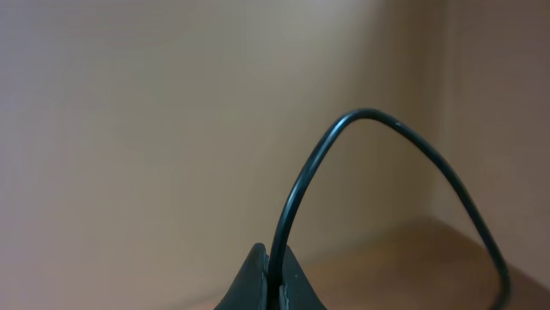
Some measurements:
* **pixel <344, 264> range from camera:** 66.8 cm.
* **farther of pixel <375, 251> and pixel <526, 156>:** Pixel <375, 251>.
* **pixel <259, 189> camera range:** 59.1 cm.
* **line length pixel <526, 156> to pixel <375, 251>:** 36.7 cm.
* **dist pixel <344, 264> to pixel <247, 104>:** 44.4 cm.
* **3D distance between pixel <66, 283> and pixel <259, 189>:** 41.6 cm.
* **pixel <66, 283> z distance from camera:** 53.5 cm.
* **measured depth of pixel <267, 92>:** 53.0 cm.
